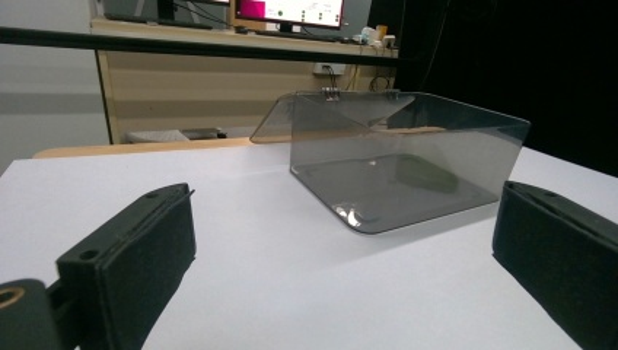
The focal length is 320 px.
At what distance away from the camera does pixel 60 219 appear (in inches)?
10.36

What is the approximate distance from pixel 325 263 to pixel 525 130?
269mm

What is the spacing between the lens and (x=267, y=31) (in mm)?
1734

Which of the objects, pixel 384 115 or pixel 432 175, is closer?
pixel 432 175

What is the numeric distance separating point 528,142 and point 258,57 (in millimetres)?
1164

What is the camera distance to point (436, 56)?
1459 mm

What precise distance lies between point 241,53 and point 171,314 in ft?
3.526

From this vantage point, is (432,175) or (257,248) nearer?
(257,248)

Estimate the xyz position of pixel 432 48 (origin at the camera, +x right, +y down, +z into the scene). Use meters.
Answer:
(0.567, -0.577, 1.444)

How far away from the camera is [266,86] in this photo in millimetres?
1538

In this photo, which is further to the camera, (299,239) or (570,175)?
(570,175)

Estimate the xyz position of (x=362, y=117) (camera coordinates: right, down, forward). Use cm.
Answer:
(7.4, -7.9, 44.0)

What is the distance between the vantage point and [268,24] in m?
1.826

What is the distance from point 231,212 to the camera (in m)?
0.302

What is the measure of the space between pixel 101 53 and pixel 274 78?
2.335 ft

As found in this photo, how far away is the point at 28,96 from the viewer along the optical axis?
1117mm

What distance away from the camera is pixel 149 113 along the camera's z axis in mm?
1356
